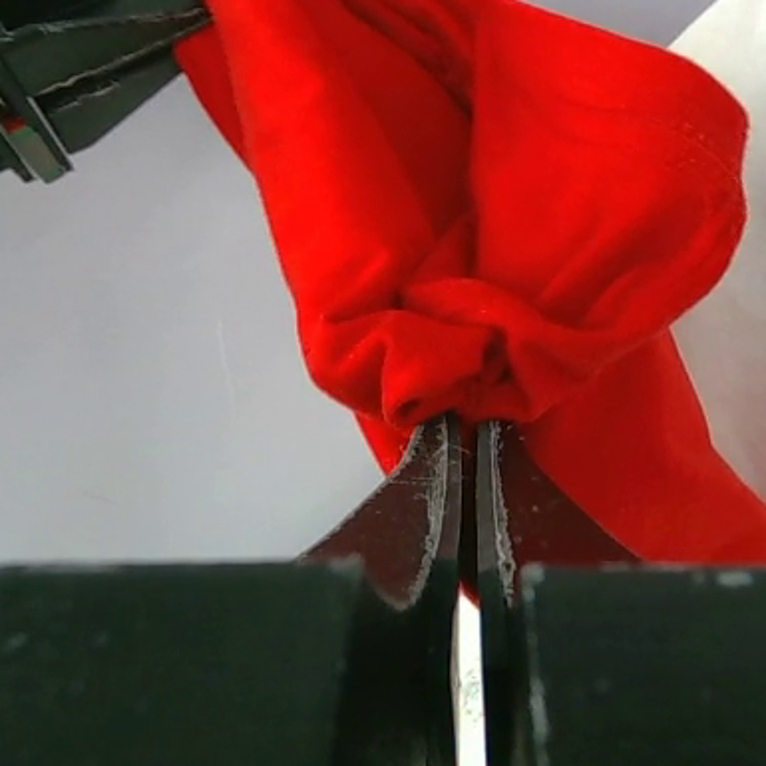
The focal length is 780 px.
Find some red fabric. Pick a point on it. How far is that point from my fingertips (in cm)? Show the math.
Where the fingertips would meet: pixel (473, 421), depth ≈ 14.9 cm
Red fabric: pixel (502, 195), depth ≈ 17.4 cm
Ahead = object depth - fingertip depth = 17.4 - 14.9 = 2.5 cm
Right of the fingertips ≈ 0.6 cm
Down from the fingertips ≈ -4.7 cm
Total distance = √(ahead² + right² + down²) = √(2.5² + 0.6² + (-4.7)²) = 5.4 cm
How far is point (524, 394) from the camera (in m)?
0.139
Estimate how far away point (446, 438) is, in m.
0.122
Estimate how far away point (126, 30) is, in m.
0.241
